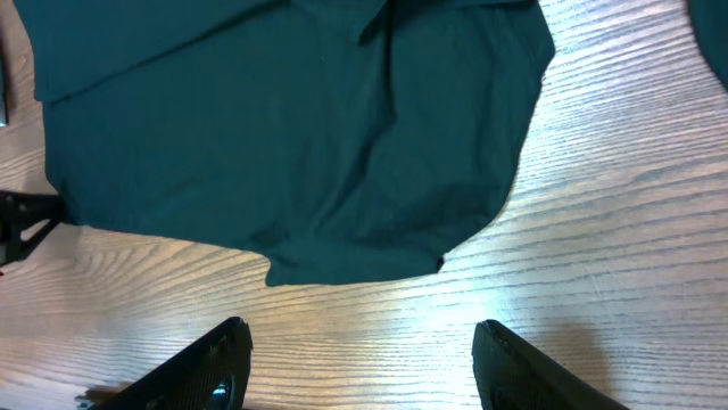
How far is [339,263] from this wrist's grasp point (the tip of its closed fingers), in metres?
0.210

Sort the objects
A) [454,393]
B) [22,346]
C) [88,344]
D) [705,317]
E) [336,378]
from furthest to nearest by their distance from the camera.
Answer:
1. [22,346]
2. [88,344]
3. [336,378]
4. [454,393]
5. [705,317]

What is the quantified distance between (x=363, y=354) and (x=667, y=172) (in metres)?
0.277

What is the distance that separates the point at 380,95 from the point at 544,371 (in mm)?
250

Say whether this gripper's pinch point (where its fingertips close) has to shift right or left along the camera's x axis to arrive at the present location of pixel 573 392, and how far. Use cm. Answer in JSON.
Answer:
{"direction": "right", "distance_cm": 3.4}

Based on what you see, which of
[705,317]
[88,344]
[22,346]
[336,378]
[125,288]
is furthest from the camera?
[22,346]

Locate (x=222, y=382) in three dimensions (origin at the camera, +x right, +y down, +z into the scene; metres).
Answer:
(-0.030, 0.038, 0.079)

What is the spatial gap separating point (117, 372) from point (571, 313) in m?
0.589

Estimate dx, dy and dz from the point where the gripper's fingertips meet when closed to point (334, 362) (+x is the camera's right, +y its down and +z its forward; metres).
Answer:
(-0.025, 0.122, 0.269)

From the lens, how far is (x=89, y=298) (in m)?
0.527

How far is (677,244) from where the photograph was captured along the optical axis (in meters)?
0.236

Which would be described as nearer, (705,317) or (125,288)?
(705,317)

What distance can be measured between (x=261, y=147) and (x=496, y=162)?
8.52 inches

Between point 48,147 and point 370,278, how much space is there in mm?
506

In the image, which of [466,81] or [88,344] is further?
[88,344]

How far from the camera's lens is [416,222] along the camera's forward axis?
279 mm

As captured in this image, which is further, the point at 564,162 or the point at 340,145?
the point at 340,145

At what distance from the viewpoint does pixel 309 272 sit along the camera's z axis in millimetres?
328

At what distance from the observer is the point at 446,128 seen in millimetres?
278

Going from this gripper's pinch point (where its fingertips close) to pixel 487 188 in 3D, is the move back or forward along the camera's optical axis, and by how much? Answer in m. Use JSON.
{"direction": "forward", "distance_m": 0.176}

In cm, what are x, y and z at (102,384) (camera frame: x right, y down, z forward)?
(-38.6, 27.1, 54.7)

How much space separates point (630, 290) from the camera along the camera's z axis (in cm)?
25.0

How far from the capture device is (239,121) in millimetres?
364

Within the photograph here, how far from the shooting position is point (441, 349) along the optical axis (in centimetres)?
31.4

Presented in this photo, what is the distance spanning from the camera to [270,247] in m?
0.353

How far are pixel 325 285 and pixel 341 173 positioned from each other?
4.63 inches

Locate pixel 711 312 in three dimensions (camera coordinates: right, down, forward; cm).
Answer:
(22.4, 7.0, 23.4)
